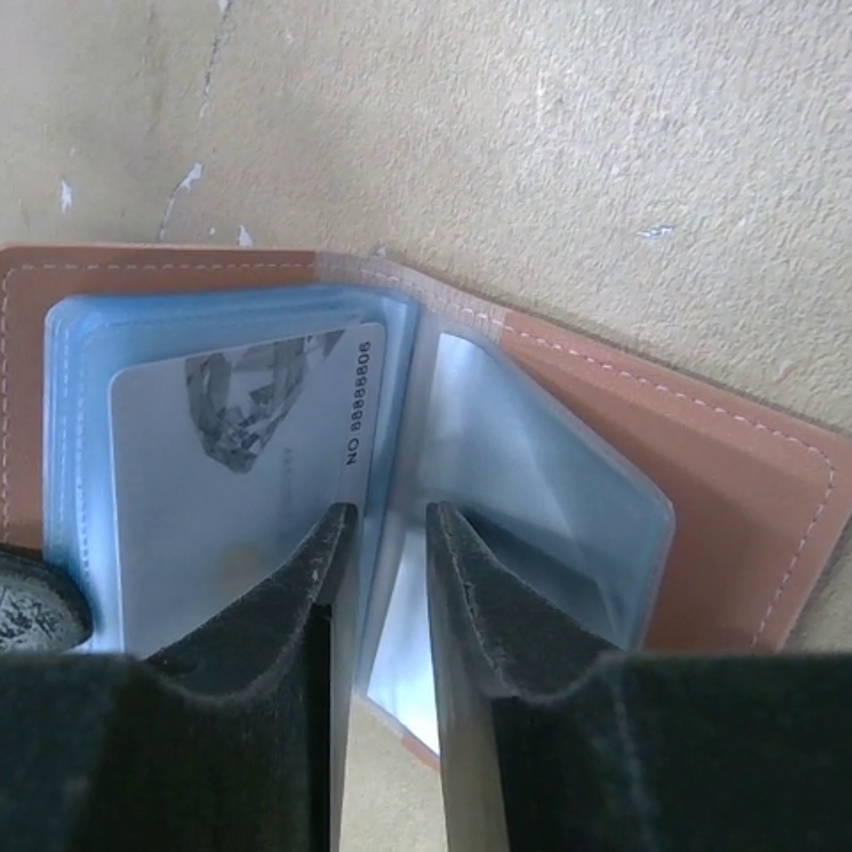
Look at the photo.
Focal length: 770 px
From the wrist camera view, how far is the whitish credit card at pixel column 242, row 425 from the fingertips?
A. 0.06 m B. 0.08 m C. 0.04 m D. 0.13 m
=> C
